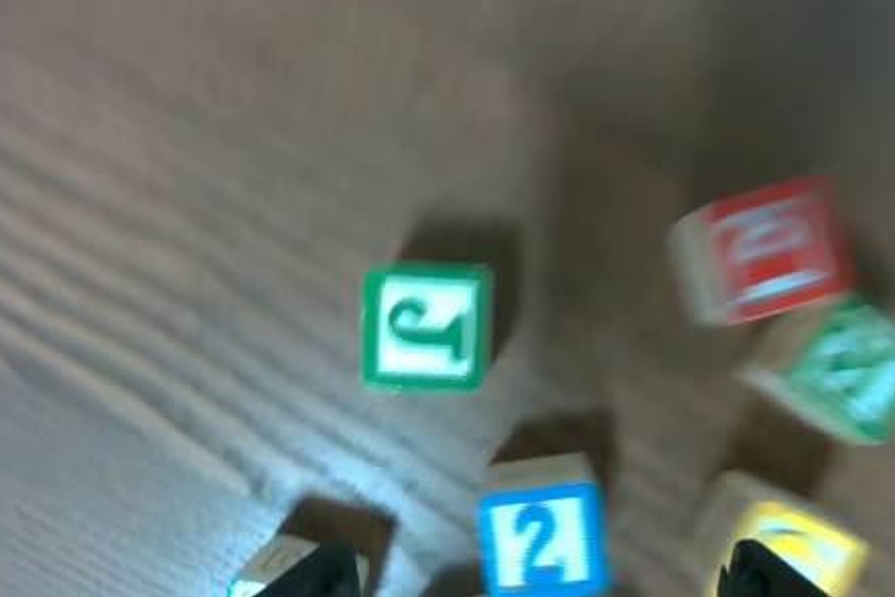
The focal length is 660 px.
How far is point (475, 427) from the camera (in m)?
0.20
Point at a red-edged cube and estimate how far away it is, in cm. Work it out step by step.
Location: (760, 254)
Edge pixels: (679, 277), (837, 231)
Apparent size = sqrt((837 - 679)**2 + (277 - 231)**2) = 165 px
Physical size ~ 4.4 cm
Distance = focal length * physical size / apparent size = 660 * 4.4 / 165 = 17.6 cm
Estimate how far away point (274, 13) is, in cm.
18.4
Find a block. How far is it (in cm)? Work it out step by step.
Location: (542, 504)
Edge pixels: (479, 537), (604, 523)
Apparent size = sqrt((604 - 479)**2 + (537 - 523)**2) = 126 px
Physical size ~ 3.2 cm
Distance = focal length * physical size / apparent size = 660 * 3.2 / 126 = 16.8 cm
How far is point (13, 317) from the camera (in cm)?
18.8
